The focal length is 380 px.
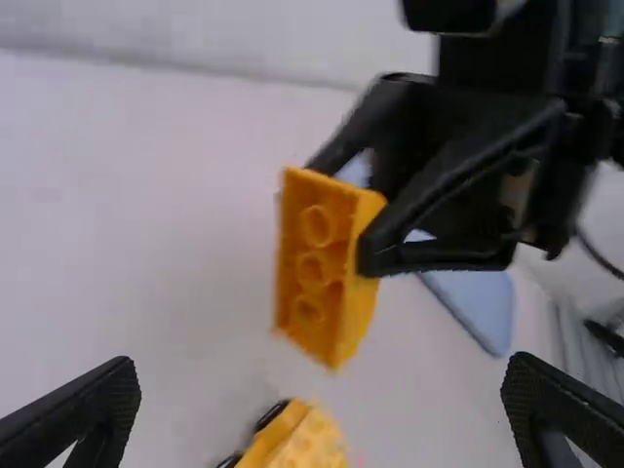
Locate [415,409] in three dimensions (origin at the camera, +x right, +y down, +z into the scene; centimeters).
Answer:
(8.8, 16.0, 35.1)

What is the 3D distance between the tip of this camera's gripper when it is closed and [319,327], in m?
0.030

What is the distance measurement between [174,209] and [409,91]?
23.4cm

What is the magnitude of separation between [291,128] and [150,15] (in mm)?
230

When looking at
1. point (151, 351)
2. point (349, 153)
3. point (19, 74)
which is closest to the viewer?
point (349, 153)

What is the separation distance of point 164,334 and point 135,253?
6.6 centimetres

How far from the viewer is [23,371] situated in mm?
190

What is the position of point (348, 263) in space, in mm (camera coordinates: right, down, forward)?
(8, 8, 110)

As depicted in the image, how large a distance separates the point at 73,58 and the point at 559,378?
1.556ft

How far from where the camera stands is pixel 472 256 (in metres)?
0.141

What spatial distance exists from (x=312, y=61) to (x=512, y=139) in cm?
69.5

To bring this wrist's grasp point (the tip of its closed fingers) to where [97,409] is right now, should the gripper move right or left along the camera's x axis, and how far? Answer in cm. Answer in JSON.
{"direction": "left", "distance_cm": 4.6}

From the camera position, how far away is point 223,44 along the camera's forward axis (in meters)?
0.534

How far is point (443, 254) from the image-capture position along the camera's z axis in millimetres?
133

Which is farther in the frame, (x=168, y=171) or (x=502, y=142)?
(x=168, y=171)

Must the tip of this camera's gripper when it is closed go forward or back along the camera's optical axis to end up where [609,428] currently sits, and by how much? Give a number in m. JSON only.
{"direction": "back", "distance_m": 0.033}

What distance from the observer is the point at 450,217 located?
0.162 meters

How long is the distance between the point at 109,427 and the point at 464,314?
0.493 meters

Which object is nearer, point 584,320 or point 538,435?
point 538,435

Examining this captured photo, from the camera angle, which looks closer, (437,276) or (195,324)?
(195,324)

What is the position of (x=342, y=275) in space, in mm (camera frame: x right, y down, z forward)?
(7, 11, 113)

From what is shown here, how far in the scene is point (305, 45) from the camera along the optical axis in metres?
0.680

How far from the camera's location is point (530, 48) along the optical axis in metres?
0.140

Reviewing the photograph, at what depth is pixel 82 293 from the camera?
0.231 m

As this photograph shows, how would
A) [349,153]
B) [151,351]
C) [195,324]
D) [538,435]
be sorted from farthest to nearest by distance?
[195,324]
[151,351]
[349,153]
[538,435]

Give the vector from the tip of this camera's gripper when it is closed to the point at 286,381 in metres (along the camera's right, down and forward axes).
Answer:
(-0.026, 0.073, 0.188)

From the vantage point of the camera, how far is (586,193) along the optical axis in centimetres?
15.1
